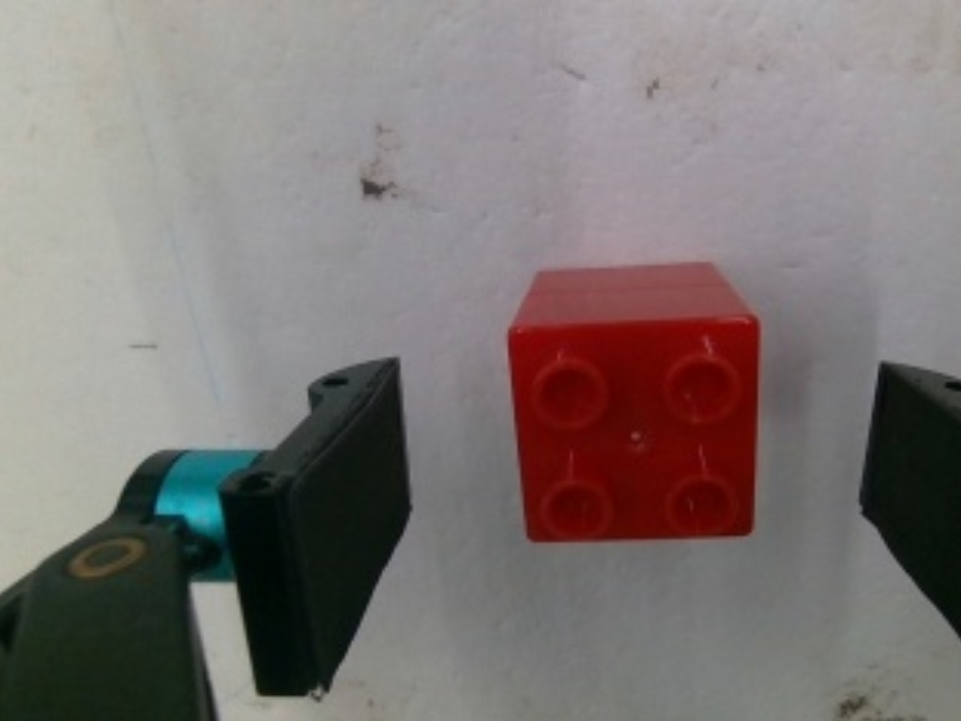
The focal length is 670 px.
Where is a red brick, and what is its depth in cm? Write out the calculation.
Location: (632, 405)
Edges: (517, 405), (757, 398)
Apparent size = sqrt((757 - 517)^2 + (405 - 398)^2) = 240 px
True size ≈ 2.8 cm
Depth = focal length * true size / apparent size = 670 * 2.8 / 240 = 7.8 cm
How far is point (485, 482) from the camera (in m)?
0.129
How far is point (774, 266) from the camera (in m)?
0.115
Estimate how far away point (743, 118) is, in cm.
10.7
